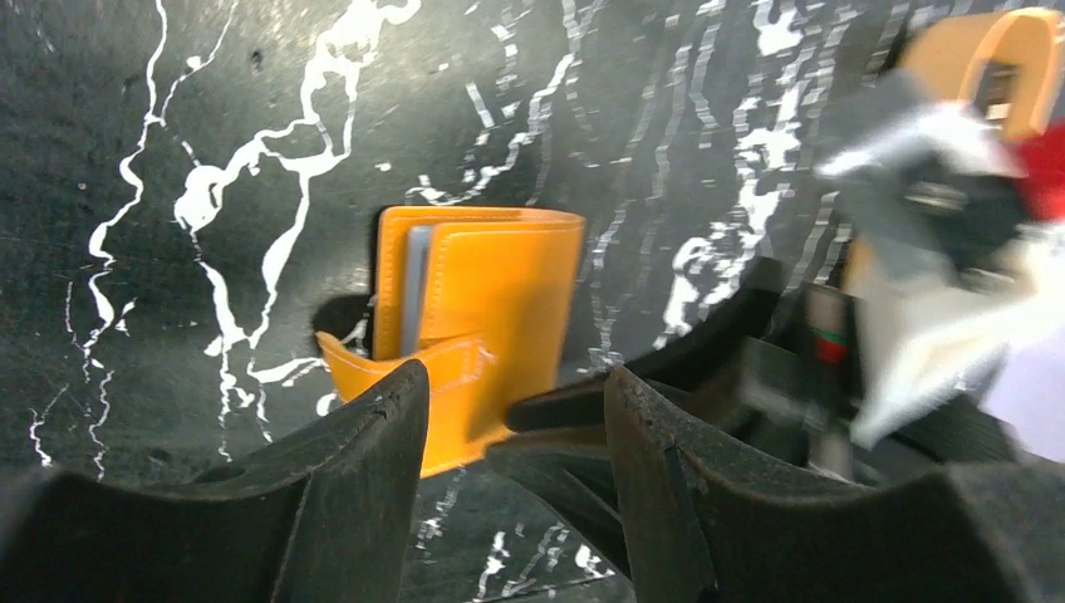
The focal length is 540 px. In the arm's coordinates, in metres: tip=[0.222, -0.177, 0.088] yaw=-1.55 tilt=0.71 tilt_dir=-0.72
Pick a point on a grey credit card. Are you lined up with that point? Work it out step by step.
Grey credit card: at (420, 235)
Going straight down, the gripper lands at: (441, 310)
Error right in the image ~ -0.002 m
Error up in the image ~ 0.024 m
Image right, in the arm's axes = (cos(yaw), sin(yaw)) = (cos(-1.55), sin(-1.55)) = (0.021, -1.000)
Image up, in the arm's axes = (-sin(yaw), cos(yaw)) = (1.000, 0.021)
Move = error right * image right + error up * image up = -0.002 * (0.021, -1.000) + 0.024 * (1.000, 0.021) = (0.024, 0.003) m
Goal = tip + move = (0.222, -0.177) + (0.024, 0.003) = (0.246, -0.174) m
Length of the move = sqrt(0.024**2 + 0.003**2) = 0.024 m
Lined up (within 0.02 m)? 0.024 >= 0.02, so no
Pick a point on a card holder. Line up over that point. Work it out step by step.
Card holder: at (504, 250)
Going straight down, the gripper lands at: (441, 310)
Error right in the image ~ 0.025 m
Error up in the image ~ 0.017 m
Image right, in the arm's axes = (cos(yaw), sin(yaw)) = (cos(-1.55), sin(-1.55)) = (0.021, -1.000)
Image up, in the arm's axes = (-sin(yaw), cos(yaw)) = (1.000, 0.021)
Move = error right * image right + error up * image up = 0.025 * (0.021, -1.000) + 0.017 * (1.000, 0.021) = (0.018, -0.025) m
Goal = tip + move = (0.222, -0.177) + (0.018, -0.025) = (0.240, -0.202) m
Length of the move = sqrt(0.018**2 + (-0.025)**2) = 0.031 m
Lined up to begin with (within 0.02 m)? 0.031 >= 0.02, so no
